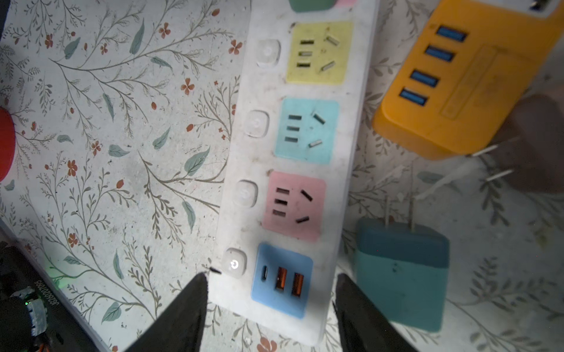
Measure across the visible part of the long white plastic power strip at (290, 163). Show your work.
True size ≈ 7.6 cm
Edges: (229, 154), (350, 173)
Apparent size = √((350 − 229)² + (173 − 154)²) = 122 px
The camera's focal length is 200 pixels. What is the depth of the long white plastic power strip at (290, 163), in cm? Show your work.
Distance = focal length × true size ÷ apparent size = 200 × 7.6 ÷ 122 = 12.5 cm
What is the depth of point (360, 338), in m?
0.073
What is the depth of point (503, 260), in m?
0.110
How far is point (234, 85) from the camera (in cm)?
16.6
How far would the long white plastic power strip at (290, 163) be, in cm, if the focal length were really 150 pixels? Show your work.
Distance = focal length × true size ÷ apparent size = 150 × 7.6 ÷ 122 = 9.3 cm
